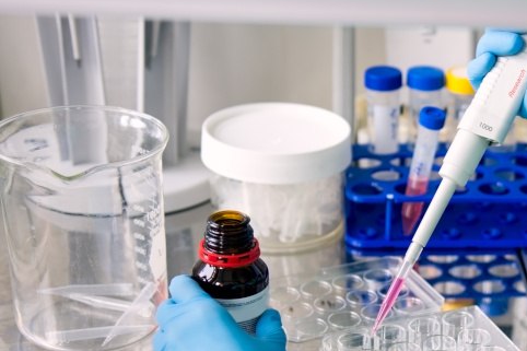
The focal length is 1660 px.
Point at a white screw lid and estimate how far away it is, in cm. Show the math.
Location: (276, 143)
Edge pixels: (200, 142), (350, 145)
Size in the image = √((350 - 200)² + (145 - 142)²) = 150 px
Actual size ≈ 12.2 cm
Distance = focal length × actual size / size in the image = 1660 × 12.2 / 150 = 135.0 cm
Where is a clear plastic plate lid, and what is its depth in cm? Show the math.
Location: (349, 299)
Edge pixels: (274, 307), (430, 285)
Size in the image = √((430 - 274)² + (307 - 285)²) = 158 px
Actual size ≈ 12.1 cm
Distance = focal length × actual size / size in the image = 1660 × 12.1 / 158 = 127.1 cm
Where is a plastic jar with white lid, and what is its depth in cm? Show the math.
Location: (280, 171)
Edge pixels: (223, 109), (339, 235)
Size in the image = √((339 - 223)² + (235 - 109)²) = 171 px
Actual size ≈ 13.9 cm
Distance = focal length × actual size / size in the image = 1660 × 13.9 / 171 = 134.9 cm
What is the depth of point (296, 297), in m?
1.278
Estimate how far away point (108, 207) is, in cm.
124.8
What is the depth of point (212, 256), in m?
1.107
